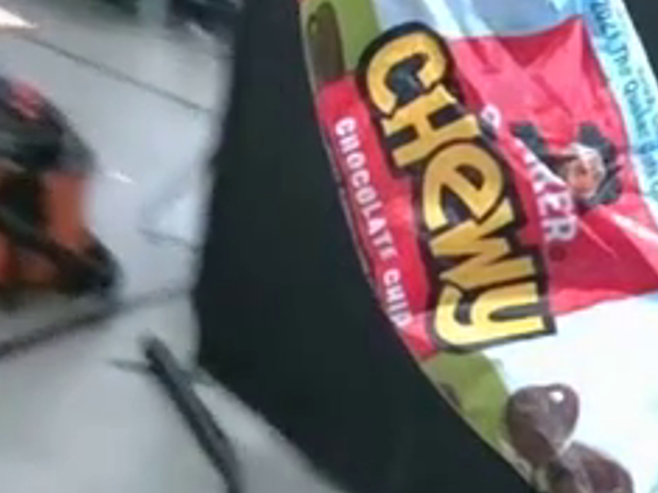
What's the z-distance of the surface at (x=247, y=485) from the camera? Around 2.33 m
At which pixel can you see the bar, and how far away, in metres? (x=499, y=172), 0.09 m
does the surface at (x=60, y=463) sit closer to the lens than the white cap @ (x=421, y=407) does I can't answer that: there isn't a white cap in the photo.
